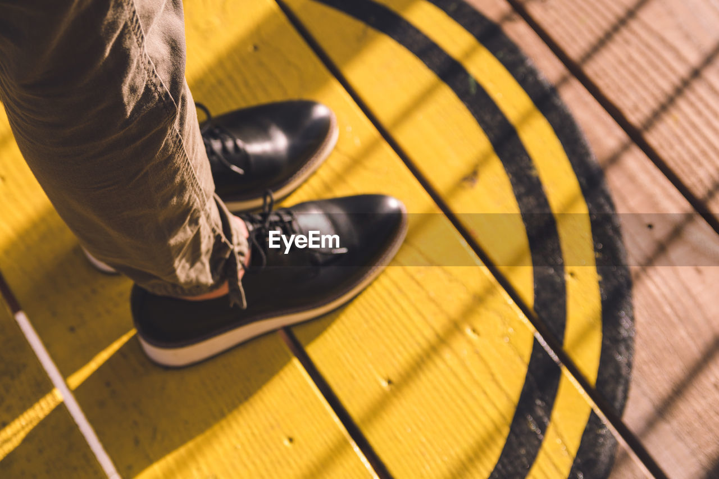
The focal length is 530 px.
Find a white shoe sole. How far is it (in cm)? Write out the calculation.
Position in the image: (264, 325)
Edge pixels: (159, 364), (405, 235)
Size in the image = sqrt((405 - 159)^2 + (364 - 235)^2) = 278 px
True size: about 27.1 cm
Depth = focal length * true size / size in the image = 530 * 27.1 / 278 = 51.7 cm
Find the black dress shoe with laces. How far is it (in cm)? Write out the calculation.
Position in the image: (279, 277)
Edge pixels: (143, 348), (404, 210)
Size in the image = sqrt((404 - 143)^2 + (348 - 210)^2) = 295 px
True size: about 28.4 cm
Depth = focal length * true size / size in the image = 530 * 28.4 / 295 = 51.0 cm
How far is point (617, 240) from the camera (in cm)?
57.8
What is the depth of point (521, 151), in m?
0.601
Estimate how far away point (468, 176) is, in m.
0.596
